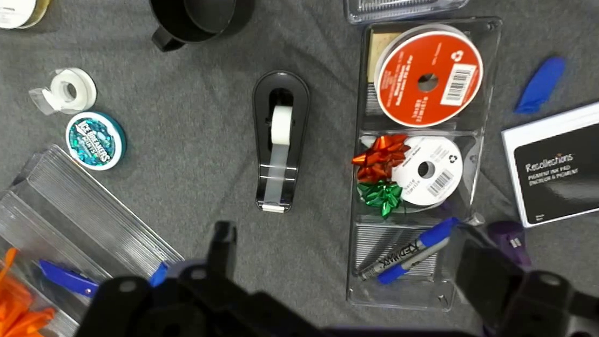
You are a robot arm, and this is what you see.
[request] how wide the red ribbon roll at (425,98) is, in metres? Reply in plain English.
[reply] The width across the red ribbon roll at (425,98) works out to 0.101 metres.
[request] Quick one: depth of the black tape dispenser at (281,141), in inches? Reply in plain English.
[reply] The camera is separated from the black tape dispenser at (281,141) by 17.3 inches.
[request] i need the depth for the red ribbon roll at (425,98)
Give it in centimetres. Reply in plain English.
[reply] The camera is separated from the red ribbon roll at (425,98) by 40.7 centimetres.
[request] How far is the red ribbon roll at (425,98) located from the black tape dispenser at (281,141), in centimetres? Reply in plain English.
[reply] The red ribbon roll at (425,98) and the black tape dispenser at (281,141) sit about 15.5 centimetres from each other.
